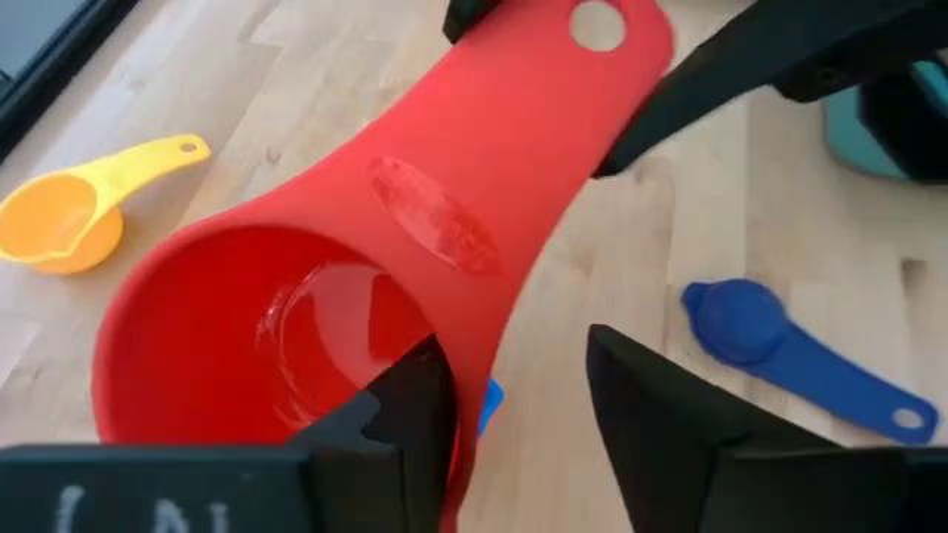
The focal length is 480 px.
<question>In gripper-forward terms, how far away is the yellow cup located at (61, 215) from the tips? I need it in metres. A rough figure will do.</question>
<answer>roughly 0.21 m</answer>
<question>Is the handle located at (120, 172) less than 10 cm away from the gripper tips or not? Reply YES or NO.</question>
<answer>NO</answer>
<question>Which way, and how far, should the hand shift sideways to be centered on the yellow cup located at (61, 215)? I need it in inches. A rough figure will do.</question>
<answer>11 in left</answer>
